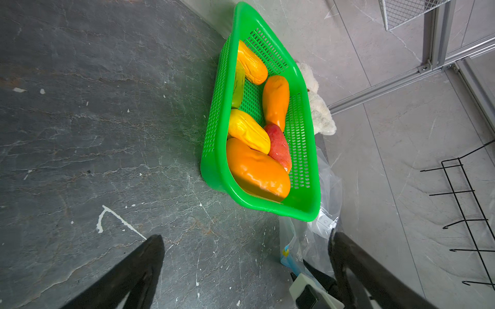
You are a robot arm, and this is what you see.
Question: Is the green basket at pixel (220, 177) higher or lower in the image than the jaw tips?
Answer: In the image, the green basket at pixel (220, 177) appears higher than the jaw tips.

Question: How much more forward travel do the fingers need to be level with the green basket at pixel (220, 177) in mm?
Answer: Looks like 97 mm.

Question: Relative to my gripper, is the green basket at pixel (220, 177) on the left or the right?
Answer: Left, that's it.

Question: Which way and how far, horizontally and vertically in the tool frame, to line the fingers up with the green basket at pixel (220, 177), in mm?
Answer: Move the gripper 29 mm to the left and 27 mm down.

